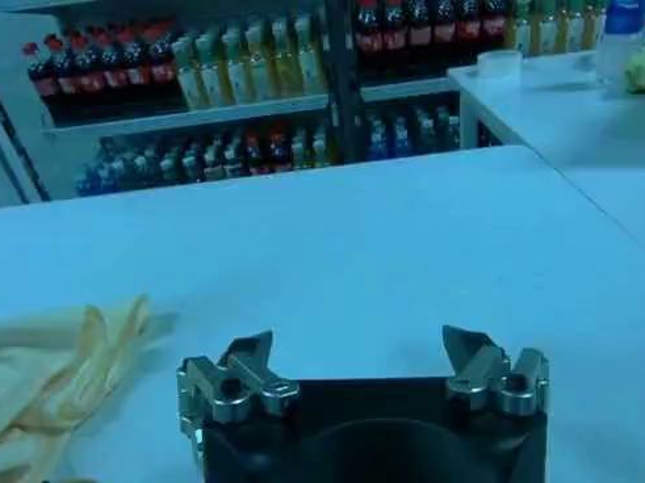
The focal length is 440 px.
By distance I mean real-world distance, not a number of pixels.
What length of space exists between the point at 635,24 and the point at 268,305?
0.741 m

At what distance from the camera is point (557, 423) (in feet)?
0.848

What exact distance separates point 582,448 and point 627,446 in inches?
1.01

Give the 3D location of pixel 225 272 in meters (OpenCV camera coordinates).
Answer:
(-0.097, 0.031, 0.444)

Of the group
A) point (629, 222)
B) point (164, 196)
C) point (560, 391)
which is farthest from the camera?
point (164, 196)

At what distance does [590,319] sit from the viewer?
0.323m

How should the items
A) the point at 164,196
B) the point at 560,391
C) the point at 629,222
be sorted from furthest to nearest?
the point at 164,196 > the point at 629,222 > the point at 560,391

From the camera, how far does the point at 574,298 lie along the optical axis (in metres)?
0.344

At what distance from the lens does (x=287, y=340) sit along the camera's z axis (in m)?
0.356

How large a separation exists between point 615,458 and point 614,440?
0.039 ft

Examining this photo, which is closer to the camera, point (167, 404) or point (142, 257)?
point (167, 404)

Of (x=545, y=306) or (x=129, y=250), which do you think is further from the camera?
(x=129, y=250)

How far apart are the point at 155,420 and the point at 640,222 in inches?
18.49

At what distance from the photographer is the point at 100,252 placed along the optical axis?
20.09 inches

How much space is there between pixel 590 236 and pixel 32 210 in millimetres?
702

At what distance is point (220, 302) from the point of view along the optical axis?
1.332 ft

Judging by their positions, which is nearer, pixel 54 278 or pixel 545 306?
pixel 545 306

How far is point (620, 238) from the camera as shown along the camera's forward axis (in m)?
0.398

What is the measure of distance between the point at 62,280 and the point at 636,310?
0.543 metres

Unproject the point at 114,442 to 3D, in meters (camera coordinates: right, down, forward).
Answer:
(-0.136, 0.133, 0.291)

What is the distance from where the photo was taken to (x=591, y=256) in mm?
382

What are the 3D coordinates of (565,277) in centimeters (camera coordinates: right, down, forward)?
(21.2, 3.1, 36.5)

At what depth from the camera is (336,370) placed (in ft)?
1.058
